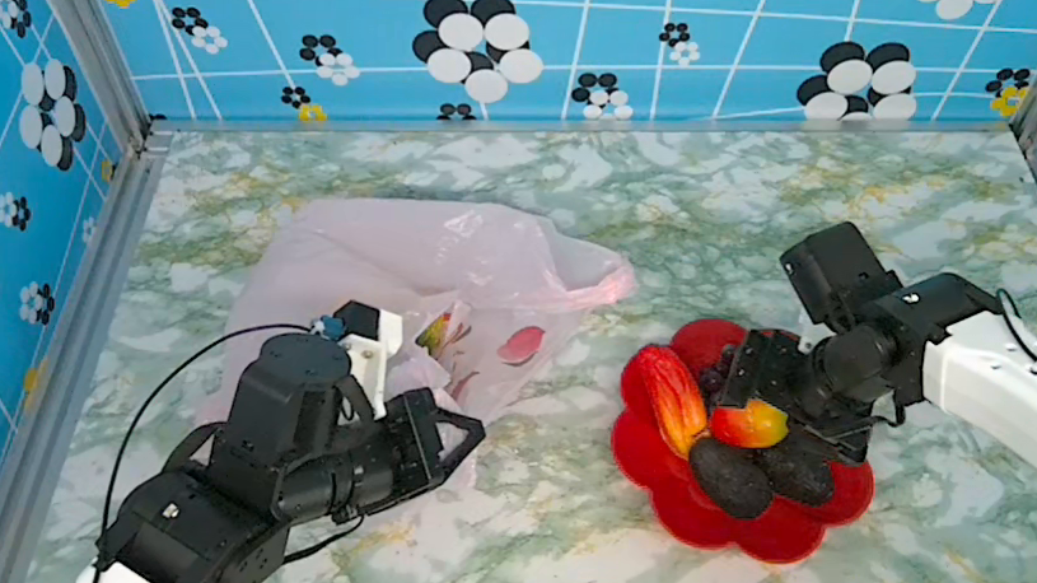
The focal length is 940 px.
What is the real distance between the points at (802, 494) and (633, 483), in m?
0.159
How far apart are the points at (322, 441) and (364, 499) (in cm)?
7.7
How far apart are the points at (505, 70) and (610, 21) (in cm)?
15.4
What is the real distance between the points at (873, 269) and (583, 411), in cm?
38.1
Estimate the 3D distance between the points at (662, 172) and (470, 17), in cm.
30.7
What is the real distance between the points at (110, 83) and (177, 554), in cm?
83.8
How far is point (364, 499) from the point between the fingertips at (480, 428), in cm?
13.0
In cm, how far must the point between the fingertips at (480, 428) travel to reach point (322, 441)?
18.4
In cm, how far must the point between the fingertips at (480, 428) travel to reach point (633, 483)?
21.1
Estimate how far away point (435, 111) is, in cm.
125.8
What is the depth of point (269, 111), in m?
1.252
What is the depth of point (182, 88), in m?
1.229
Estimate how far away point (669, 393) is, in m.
0.920
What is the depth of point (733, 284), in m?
1.074
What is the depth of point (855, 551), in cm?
87.9
